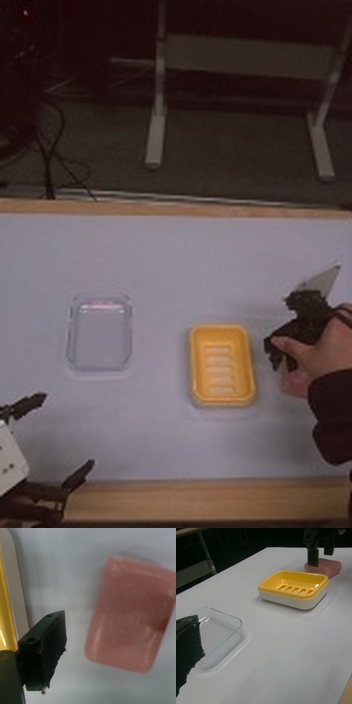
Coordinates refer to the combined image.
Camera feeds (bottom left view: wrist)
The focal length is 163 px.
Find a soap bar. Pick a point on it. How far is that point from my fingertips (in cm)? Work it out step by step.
Where the fingertips would meet: at (118, 623), depth ~ 11.2 cm
Soap bar: at (134, 613), depth ~ 10.6 cm
Forward = object depth - fingertip depth = 10.6 - 11.2 = -0.6 cm
Right of the fingertips ~ 1.0 cm
Down from the fingertips ~ -0.7 cm
Distance = sqrt(forward**2 + right**2 + down**2) = sqrt((-0.6)**2 + 1.0**2 + (-0.7)**2) = 1.4 cm
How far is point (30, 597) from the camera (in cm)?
13.2
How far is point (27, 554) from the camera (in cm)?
12.3
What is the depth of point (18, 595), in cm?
11.3
